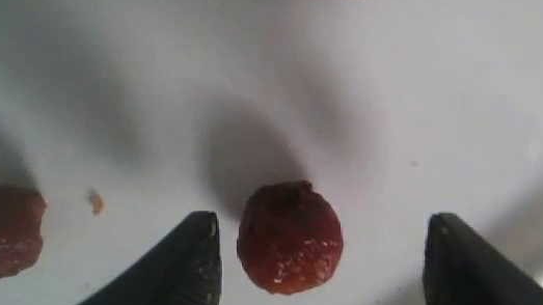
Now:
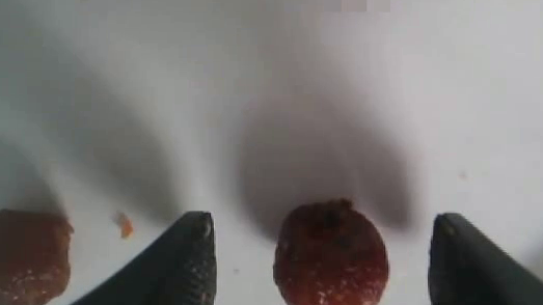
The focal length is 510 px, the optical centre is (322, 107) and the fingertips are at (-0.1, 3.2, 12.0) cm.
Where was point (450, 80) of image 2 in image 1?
[403, 75]
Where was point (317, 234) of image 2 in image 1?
[279, 213]
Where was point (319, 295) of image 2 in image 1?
[278, 267]
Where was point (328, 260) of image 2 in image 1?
[288, 236]
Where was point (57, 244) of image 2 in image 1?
[31, 216]
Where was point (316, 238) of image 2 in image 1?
[278, 215]
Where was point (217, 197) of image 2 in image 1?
[186, 178]
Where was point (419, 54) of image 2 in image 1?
[377, 51]
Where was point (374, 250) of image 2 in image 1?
[330, 226]
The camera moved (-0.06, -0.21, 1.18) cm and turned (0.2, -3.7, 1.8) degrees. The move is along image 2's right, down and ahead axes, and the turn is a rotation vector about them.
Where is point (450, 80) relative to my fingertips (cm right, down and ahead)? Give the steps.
Same point in image 1: (403, 75)
Lens distortion: small, but there's too little parallax to triangulate reliably
Estimated depth ≈ 12.4 cm
Right of the camera = (x - centre x) × depth / focal length = (450 - 322) × 12.4 / 510 = 3.1 cm
Down from the camera = (y - centre y) × depth / focal length = (80 - 107) × 12.4 / 510 = -0.7 cm
From the fingertips = (right, down, depth) - fingertips = (3.1, -0.7, 12.4) - (-0.1, 3.2, 12.0) = (3.2, -3.9, 0.4) cm
Between the fingers? no
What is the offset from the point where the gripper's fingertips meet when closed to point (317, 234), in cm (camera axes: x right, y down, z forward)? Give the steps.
Same point in image 1: (279, 213)
Lens distortion: small
Without the rotation = (279, 213) rotated by (-0.2, 3.7, -1.8) degrees = (315, 215)
Disparity in y = 215 - 234 = -19 px
Pixels from centre = 215 - 107 = 108 px
Depth = (focal length × move down - pixels from centre × move ahead) / disparity = (510 × (-0.21) - 108 × 1.18) / (-19) = (-107.1 - 127.44) / (-19) = -234.54 / (-19) = 12.3 cm
Right of the camera = (x - centre x) × depth / focal length = (317 - 322) × 12.3 / 510 = -0.1 cm
Down from the camera = (y - centre y) × depth / focal length = (234 - 107) × 12.3 / 510 = 3.1 cm
From the fingertips = (right, down, depth) - fingertips = (-0.1, 3.1, 12.3) - (-0.1, 3.2, 12.0) = (0.0, -0.1, 0.3) cm
Between the fingers? yes
